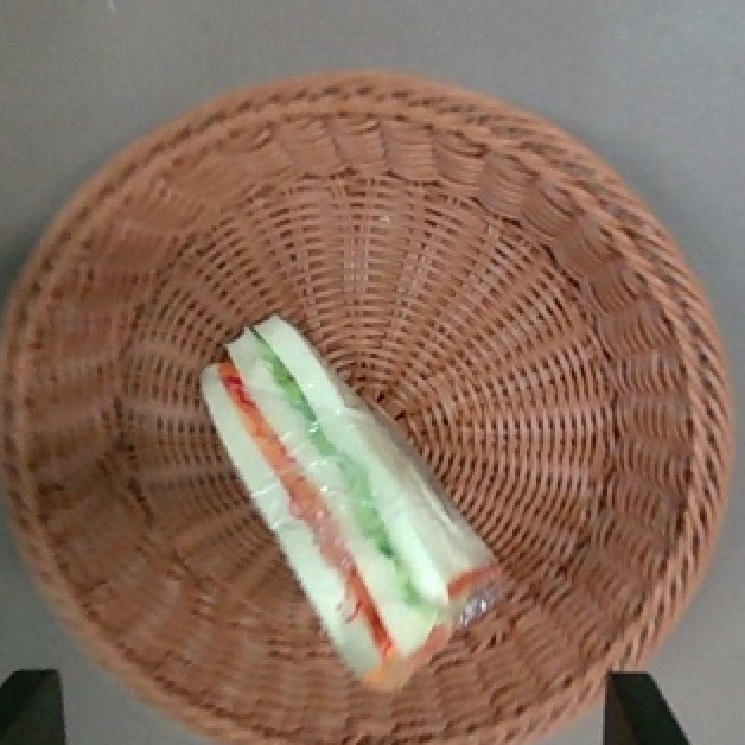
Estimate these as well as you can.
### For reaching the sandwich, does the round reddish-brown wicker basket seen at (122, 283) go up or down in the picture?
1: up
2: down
2

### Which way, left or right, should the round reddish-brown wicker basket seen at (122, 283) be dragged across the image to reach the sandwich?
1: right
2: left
1

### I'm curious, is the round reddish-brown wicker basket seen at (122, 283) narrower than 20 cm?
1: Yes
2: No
2

